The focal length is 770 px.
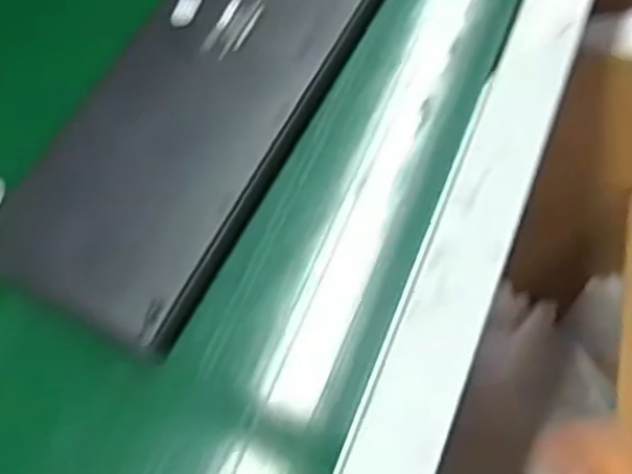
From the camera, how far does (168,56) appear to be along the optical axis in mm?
485

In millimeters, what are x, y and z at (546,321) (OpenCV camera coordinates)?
(269, 98, 958)

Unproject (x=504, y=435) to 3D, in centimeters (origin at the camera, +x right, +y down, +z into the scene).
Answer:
(20.0, 21.4, 88.0)

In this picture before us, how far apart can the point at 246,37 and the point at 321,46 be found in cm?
5.0

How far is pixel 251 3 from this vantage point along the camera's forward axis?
514 mm

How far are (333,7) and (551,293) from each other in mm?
571

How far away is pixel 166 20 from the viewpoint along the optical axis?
508 mm

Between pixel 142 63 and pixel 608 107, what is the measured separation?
1.509 ft

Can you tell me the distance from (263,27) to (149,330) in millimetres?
223

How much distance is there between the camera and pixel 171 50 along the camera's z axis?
1.601 feet

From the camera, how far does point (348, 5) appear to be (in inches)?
20.44

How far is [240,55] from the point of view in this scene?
0.496 metres

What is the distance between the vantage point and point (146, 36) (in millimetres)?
494

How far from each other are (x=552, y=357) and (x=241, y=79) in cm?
62.6

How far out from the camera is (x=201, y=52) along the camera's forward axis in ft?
1.612

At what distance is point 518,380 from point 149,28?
606mm

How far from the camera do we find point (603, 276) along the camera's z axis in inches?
37.88

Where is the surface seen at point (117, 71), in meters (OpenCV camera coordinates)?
(-0.127, -0.106, 0.474)
